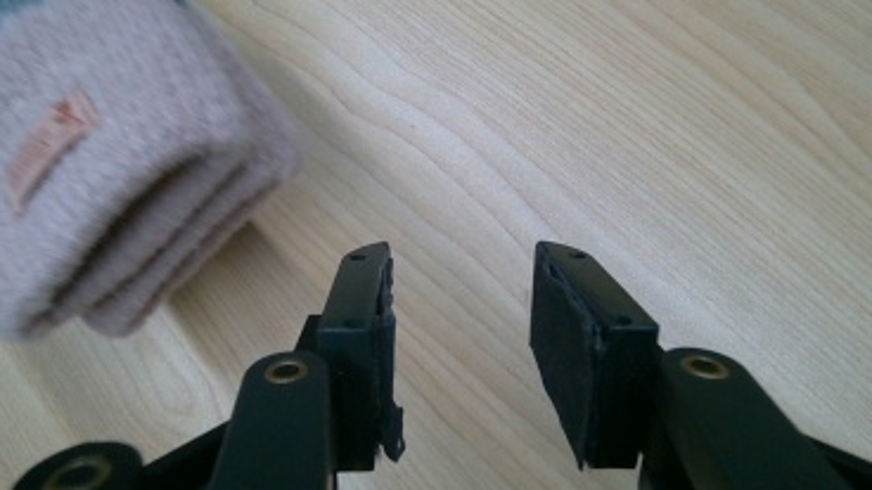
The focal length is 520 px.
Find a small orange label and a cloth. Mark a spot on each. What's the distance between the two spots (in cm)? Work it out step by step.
Small orange label: pixel (69, 121), depth ≈ 11.5 cm
Cloth: pixel (114, 155), depth ≈ 11.3 cm
Offset across the image ≈ 1.4 cm
Depth offset = 11.5 - 11.3 = 0.2 cm
Total distance = √(offset across the image² + depth offset²) = √(1.4² + 0.2²) = 1.4 cm
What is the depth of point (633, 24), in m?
0.20
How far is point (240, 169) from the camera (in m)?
0.14
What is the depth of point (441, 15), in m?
0.21
